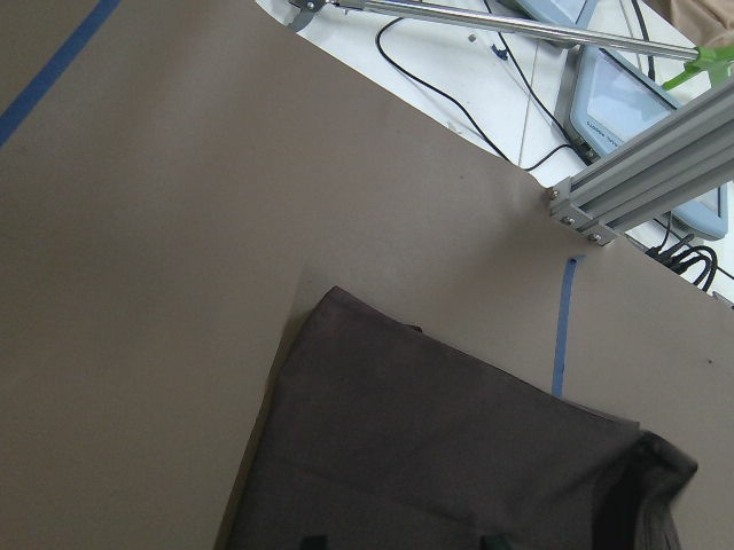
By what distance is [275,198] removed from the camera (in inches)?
13.82

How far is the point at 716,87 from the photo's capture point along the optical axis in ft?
1.150

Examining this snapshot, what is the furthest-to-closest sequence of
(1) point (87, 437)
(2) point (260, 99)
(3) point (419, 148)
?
1. (3) point (419, 148)
2. (2) point (260, 99)
3. (1) point (87, 437)

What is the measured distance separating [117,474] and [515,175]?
377 mm

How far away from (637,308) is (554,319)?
108 millimetres

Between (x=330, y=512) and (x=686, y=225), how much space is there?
66.0 centimetres

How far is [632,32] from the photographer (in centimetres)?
90.6

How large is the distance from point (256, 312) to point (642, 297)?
1.205 feet

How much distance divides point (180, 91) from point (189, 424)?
0.691 feet

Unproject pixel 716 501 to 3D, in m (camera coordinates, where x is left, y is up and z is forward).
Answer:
(-0.294, -0.188, 0.447)

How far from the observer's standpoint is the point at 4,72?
0.297 meters

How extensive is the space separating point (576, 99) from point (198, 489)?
66.4 centimetres

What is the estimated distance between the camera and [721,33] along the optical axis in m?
1.098

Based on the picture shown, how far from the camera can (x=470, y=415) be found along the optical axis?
362 mm

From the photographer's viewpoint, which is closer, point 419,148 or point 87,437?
point 87,437

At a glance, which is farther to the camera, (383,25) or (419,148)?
(383,25)

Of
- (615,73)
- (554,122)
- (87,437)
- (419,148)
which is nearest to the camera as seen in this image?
(87,437)

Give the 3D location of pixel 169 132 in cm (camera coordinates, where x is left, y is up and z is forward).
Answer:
(12.3, 9.1, 33.2)

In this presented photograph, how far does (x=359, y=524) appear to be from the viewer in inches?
11.86

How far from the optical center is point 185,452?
0.900 ft

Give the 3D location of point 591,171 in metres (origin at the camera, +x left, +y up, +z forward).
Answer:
(-0.184, 0.088, 0.440)

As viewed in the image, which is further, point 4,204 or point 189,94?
point 189,94

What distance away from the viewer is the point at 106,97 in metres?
0.320
